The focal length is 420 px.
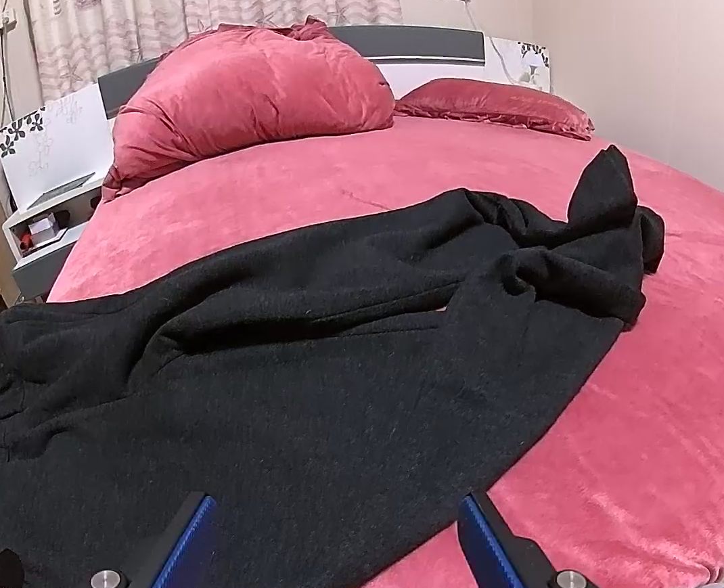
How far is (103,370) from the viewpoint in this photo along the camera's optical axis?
28.4 centimetres

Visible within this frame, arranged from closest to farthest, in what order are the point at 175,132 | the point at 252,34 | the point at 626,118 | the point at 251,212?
the point at 251,212, the point at 175,132, the point at 252,34, the point at 626,118

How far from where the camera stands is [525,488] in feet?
0.734

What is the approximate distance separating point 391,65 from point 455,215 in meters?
1.766

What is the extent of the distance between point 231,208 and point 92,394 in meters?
0.424

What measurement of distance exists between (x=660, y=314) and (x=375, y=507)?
0.373 metres

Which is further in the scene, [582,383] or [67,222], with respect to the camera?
[67,222]

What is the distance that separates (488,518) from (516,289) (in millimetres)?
278

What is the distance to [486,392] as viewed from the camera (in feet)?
0.873

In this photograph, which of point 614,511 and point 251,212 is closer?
point 614,511

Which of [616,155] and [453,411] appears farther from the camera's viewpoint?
[616,155]

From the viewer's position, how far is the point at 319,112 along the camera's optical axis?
108.4 centimetres

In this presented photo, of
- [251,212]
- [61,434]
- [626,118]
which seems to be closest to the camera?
[61,434]

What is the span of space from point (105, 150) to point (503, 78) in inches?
81.86

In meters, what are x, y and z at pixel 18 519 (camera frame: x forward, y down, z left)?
(0.187, 0.148, 0.250)

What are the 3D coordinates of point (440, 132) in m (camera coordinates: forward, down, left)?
(1.110, -0.467, -0.223)

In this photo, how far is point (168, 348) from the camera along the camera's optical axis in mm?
301

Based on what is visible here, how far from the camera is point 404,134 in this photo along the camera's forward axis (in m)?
1.073

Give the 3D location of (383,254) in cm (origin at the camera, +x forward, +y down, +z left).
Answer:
(39.6, -3.8, -2.1)

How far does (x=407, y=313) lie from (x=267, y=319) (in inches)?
4.49

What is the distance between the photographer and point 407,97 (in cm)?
148.4

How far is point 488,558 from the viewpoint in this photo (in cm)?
8.1

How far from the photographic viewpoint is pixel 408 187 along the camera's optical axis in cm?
66.8
